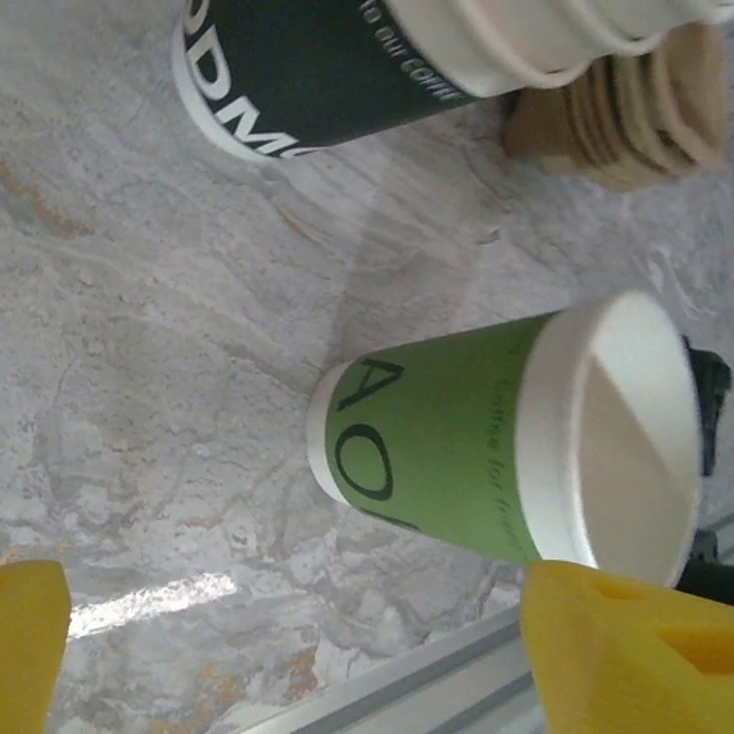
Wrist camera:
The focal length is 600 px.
<question>left or right to line up w/ the matt green paper cup?</question>
<answer>Right for the matt green paper cup.</answer>
<question>Determine the axial distance between the fingertips and the matt green paper cup. Use cm.</question>
<answer>6.0cm ahead.</answer>
